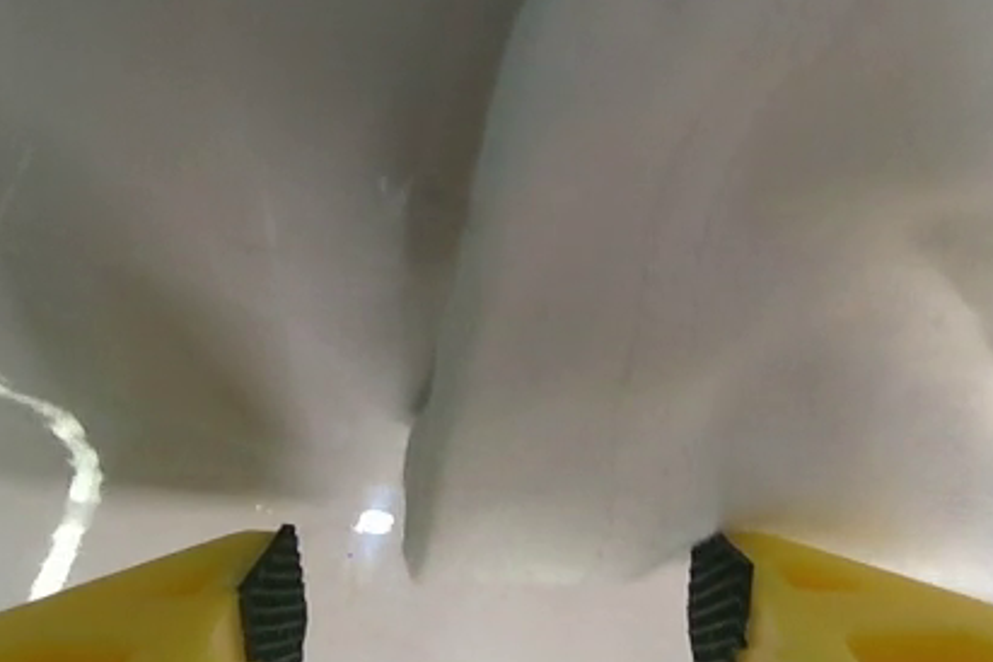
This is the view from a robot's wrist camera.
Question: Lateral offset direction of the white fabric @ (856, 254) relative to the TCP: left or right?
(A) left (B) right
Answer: (B)

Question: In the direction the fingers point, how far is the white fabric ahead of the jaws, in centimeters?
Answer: 0.7 centimetres.

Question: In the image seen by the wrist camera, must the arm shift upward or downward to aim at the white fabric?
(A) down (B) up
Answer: (B)

